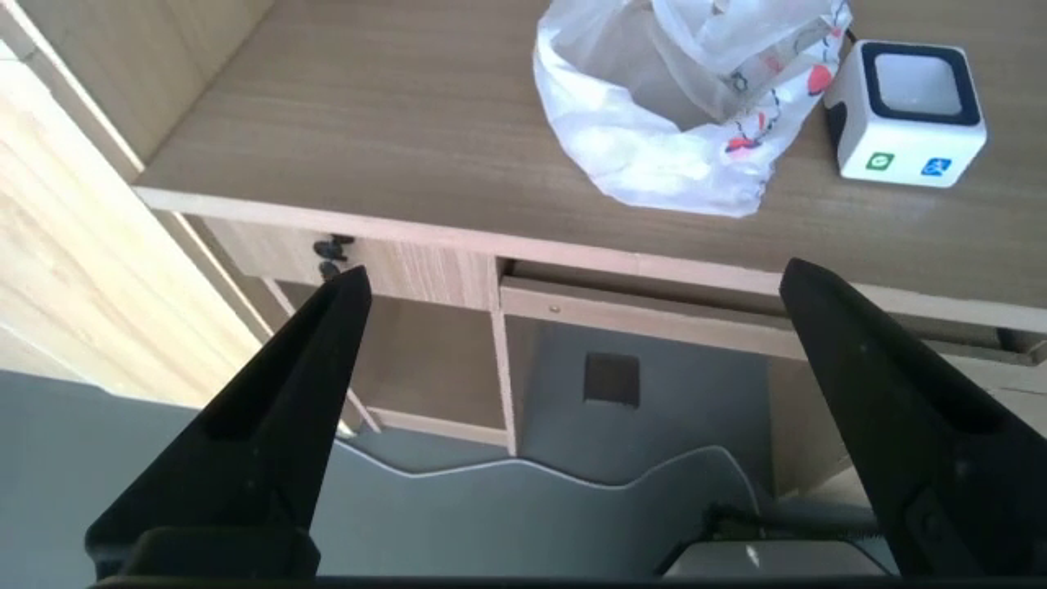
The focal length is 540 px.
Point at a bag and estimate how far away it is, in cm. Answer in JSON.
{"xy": [681, 80], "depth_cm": 53.9}
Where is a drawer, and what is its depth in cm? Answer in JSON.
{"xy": [419, 272], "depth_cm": 53.4}
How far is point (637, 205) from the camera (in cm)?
45.2
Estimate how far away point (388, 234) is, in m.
0.460
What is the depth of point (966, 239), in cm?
44.4
